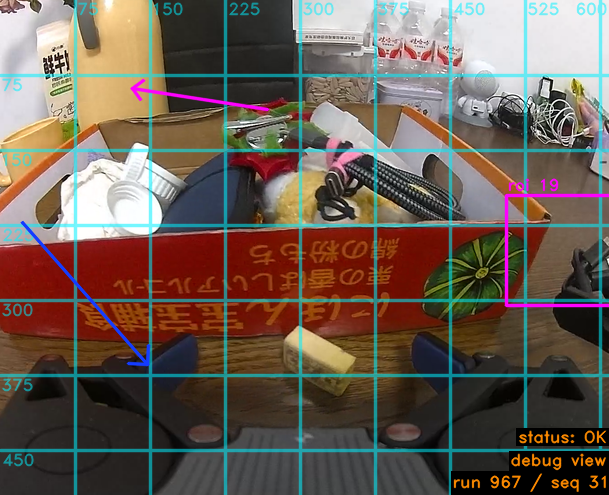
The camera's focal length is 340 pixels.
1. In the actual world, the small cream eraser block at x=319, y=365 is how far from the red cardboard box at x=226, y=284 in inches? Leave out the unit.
2.1
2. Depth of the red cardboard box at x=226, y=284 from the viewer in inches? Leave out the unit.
5.5
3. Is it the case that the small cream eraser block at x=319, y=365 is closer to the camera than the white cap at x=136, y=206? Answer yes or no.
yes
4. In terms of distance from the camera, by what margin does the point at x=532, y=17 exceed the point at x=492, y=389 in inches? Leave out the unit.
16.2
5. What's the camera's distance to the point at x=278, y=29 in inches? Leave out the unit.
17.3
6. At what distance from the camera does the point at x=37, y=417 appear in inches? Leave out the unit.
1.9
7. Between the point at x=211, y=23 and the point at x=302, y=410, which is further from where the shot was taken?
point at x=211, y=23
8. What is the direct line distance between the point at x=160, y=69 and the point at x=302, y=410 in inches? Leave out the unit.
18.3
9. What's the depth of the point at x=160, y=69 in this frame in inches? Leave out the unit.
15.8
